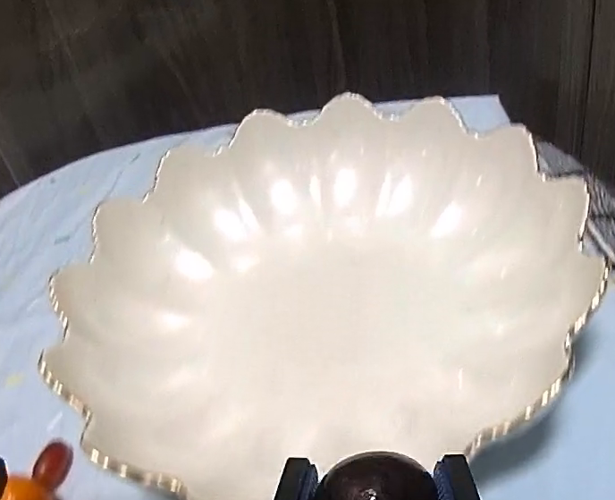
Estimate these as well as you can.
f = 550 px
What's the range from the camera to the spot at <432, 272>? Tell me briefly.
From the viewpoint of this photo, the spot at <432, 272> is 314 millimetres away.
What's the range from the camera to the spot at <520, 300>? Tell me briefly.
From the viewpoint of this photo, the spot at <520, 300> is 264 millimetres away.
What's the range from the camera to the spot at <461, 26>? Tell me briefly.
From the viewpoint of this photo, the spot at <461, 26> is 494 millimetres away.
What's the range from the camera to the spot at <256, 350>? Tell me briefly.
From the viewpoint of this photo, the spot at <256, 350> is 298 millimetres away.
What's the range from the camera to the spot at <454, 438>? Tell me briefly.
From the viewpoint of this photo, the spot at <454, 438> is 214 millimetres away.
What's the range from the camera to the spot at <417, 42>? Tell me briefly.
From the viewpoint of this photo, the spot at <417, 42> is 568 millimetres away.
